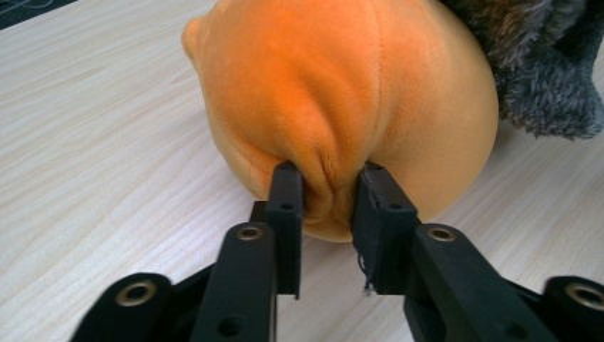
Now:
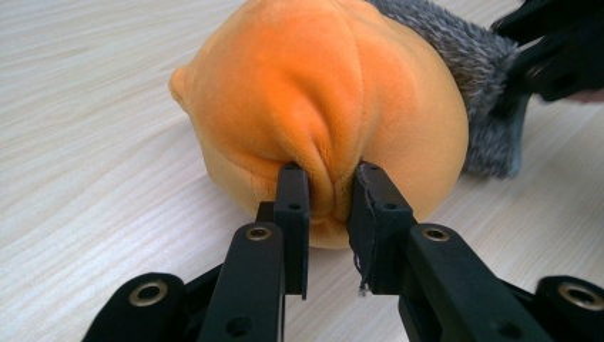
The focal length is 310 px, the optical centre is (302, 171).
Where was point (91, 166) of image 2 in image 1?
[110, 191]
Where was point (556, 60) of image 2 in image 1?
moved
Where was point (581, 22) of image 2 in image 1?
moved
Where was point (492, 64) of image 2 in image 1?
moved
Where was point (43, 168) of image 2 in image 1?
[64, 198]
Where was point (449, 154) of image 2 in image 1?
moved
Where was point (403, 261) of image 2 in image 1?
on the gripper
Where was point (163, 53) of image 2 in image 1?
[174, 64]
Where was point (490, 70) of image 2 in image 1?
moved
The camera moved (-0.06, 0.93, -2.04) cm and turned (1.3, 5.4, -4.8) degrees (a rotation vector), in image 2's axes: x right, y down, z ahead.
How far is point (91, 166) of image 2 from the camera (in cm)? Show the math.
Match in image 1: (110, 191)
Lens distortion: small
With the camera's turn undone = (110, 191) rotated by (-1.3, -5.4, 4.8) degrees = (65, 181)
Shift in x = 65 − 91 = -26 px
Pixels from centre = 65 − 302 = -237 px
Depth = (focal length × move right − pixels from centre × move ahead) / shift = (310 × (-0.06) − (-237) × (-2.04)) / (-26) = (-18.6 − 483.48) / (-26) = -502.08 / (-26) = 19.3 cm
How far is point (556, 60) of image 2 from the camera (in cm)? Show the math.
Match in image 1: it moved, so can't triangulate
Depth by eye ≈ 14.1 cm
